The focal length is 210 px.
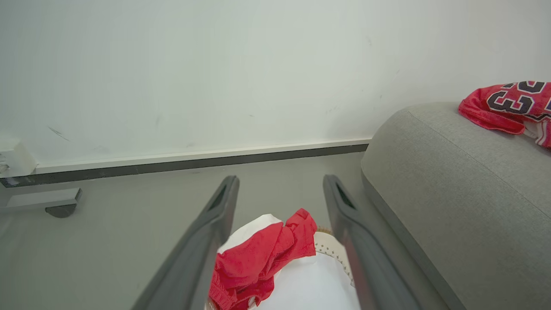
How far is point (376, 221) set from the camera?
666 mm

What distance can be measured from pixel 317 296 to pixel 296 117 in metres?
0.548

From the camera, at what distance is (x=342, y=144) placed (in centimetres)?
89.0

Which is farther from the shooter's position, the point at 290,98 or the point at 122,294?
the point at 290,98

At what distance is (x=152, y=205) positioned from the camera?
637 mm

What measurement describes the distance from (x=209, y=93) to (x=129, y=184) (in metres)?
0.410

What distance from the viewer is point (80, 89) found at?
0.520 m

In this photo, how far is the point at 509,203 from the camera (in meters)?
0.338

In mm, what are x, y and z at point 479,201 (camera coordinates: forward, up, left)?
(372, -67, -375)

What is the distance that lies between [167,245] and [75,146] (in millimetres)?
423

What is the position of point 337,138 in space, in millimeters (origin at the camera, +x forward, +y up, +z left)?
(875, 109, -257)

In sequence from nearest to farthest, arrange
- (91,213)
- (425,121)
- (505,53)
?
(425,121) → (91,213) → (505,53)

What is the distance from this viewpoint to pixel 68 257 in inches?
19.46

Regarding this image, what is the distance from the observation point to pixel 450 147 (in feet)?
1.427

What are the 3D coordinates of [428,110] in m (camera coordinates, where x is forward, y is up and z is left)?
(0.520, 0.139, -0.387)

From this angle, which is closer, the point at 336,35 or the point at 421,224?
the point at 421,224

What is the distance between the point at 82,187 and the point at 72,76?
0.356 m

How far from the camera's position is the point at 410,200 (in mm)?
506

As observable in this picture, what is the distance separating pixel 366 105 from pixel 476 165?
0.469m

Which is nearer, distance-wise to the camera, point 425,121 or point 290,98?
point 425,121

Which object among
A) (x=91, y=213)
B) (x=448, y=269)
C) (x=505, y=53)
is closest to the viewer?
(x=448, y=269)

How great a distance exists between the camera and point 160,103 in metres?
0.600

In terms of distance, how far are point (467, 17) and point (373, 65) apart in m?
0.351
